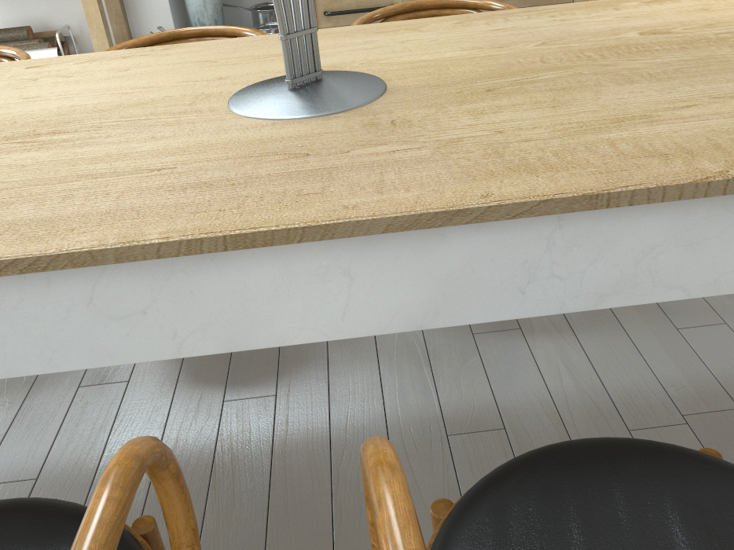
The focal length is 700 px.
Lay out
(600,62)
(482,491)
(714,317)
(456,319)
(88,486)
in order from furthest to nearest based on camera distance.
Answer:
(714,317) → (88,486) → (600,62) → (456,319) → (482,491)

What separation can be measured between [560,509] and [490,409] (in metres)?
0.86

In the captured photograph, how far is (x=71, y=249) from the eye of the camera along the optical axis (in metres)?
0.74

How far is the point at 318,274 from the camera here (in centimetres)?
82

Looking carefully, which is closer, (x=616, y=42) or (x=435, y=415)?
(x=616, y=42)

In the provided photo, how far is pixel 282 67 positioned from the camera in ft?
4.34

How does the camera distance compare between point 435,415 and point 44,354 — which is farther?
point 435,415

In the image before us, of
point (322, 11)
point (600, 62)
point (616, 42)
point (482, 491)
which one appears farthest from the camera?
point (322, 11)

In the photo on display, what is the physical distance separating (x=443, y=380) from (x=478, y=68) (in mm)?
814

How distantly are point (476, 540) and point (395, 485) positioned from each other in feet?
0.81

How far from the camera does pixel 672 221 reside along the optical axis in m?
0.82

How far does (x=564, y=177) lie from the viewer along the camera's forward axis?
779 mm

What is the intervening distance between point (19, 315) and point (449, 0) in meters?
1.77

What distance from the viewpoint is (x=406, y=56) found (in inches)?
51.7

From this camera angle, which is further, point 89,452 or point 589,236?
point 89,452

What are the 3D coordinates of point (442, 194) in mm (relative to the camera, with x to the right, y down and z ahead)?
(84, -89, 769)

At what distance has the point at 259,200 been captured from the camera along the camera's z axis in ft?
2.62

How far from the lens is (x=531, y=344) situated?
1814 mm

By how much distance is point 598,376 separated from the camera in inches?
66.6

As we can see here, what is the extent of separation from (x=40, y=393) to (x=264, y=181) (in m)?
1.29

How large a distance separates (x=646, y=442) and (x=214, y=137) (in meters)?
0.71

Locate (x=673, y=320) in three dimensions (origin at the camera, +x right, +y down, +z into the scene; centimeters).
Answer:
(82, 12, 184)

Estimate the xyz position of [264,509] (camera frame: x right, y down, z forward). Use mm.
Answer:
(-209, 477, 1435)
